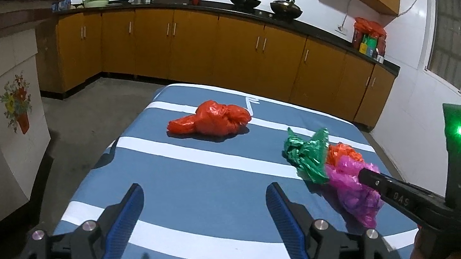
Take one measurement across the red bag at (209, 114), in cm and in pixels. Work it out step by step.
Physical span ≈ 5.6 cm
Edge pixels: (208, 135), (210, 100)
Span in the image = √((210 - 208)² + (135 - 100)²) = 35 px
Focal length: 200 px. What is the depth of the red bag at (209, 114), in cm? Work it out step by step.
Depth = focal length · physical span / span in the image = 200 · 5.6 / 35 = 32.0 cm
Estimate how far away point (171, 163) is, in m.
0.249
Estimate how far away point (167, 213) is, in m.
0.187
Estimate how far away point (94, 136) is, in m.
1.044
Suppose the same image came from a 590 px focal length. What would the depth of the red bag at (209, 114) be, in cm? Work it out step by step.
Depth = focal length · physical span / span in the image = 590 · 5.6 / 35 = 94.4 cm
